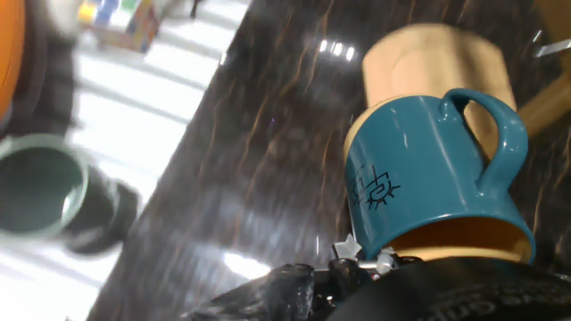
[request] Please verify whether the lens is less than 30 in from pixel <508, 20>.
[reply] Yes.
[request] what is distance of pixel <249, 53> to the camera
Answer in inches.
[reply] 18 in.
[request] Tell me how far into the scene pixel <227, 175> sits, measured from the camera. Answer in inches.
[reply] 16 in.
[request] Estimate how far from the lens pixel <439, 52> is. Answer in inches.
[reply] 18 in.
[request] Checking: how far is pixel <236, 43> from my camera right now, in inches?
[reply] 18 in.
